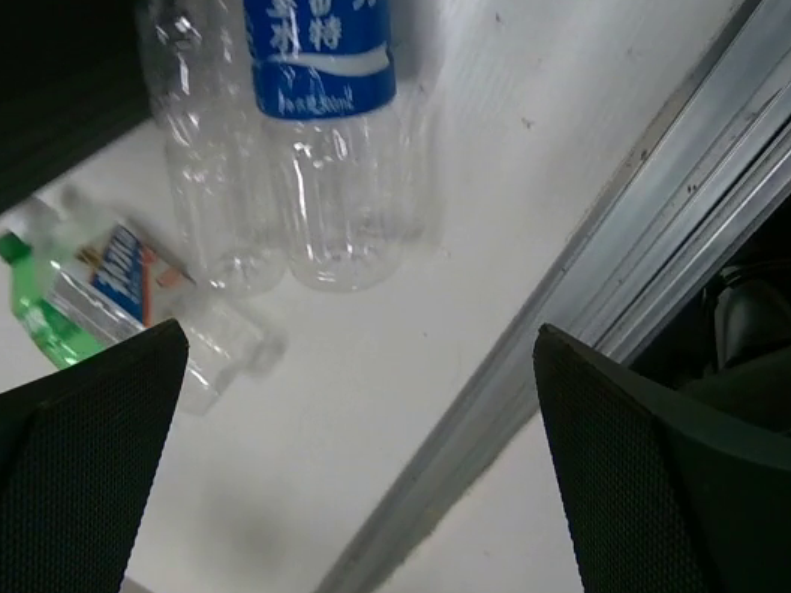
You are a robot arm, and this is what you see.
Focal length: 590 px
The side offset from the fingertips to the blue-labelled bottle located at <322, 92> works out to 2.0 cm left.
